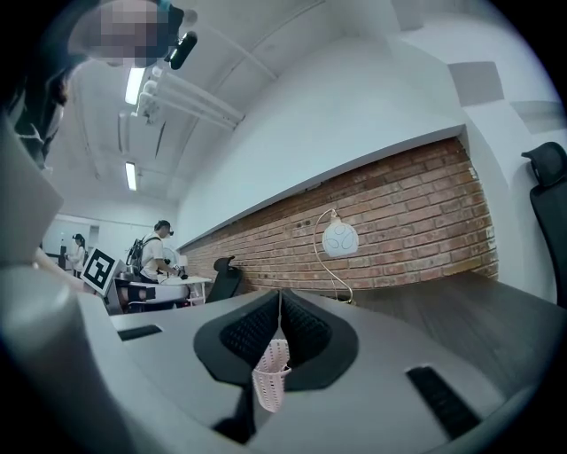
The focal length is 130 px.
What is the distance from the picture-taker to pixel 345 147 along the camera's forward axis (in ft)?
2.134

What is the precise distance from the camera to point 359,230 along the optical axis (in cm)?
69.4

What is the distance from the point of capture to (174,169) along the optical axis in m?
2.619

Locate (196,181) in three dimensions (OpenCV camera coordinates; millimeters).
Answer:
(-1892, -937, 2522)

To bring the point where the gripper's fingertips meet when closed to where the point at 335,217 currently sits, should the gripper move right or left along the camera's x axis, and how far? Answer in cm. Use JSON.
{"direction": "right", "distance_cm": 20.5}

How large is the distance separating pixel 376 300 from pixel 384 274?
188mm

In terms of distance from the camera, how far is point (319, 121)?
0.776 m

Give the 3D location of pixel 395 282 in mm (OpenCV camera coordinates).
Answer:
(570, 295, 534)

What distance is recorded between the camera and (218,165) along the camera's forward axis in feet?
5.853

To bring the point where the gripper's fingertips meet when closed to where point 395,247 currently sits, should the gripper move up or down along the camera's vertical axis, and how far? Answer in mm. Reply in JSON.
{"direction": "down", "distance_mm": 65}

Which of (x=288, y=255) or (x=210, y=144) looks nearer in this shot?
(x=288, y=255)

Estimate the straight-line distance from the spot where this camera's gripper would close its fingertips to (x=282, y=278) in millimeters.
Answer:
946

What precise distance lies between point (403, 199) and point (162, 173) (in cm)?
444.5

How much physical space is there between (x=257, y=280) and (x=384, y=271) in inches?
39.04

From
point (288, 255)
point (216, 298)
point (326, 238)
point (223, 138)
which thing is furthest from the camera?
point (223, 138)

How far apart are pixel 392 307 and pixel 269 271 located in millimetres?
882

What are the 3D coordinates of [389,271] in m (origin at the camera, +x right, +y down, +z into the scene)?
(0.543, 0.243, 0.563)

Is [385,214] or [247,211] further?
[247,211]

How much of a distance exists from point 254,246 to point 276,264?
0.317m

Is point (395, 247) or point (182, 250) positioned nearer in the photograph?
point (395, 247)

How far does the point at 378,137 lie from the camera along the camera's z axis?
1.752 feet

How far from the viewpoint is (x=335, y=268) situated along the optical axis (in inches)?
29.49

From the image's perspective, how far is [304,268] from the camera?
2.880 ft

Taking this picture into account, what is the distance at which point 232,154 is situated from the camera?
4.994ft

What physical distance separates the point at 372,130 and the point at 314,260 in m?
0.840

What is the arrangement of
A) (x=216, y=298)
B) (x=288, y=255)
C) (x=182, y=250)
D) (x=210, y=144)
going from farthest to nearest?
(x=182, y=250) > (x=210, y=144) > (x=216, y=298) > (x=288, y=255)

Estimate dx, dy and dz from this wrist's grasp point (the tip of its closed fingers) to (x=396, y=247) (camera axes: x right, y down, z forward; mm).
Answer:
(581, 65, 452)
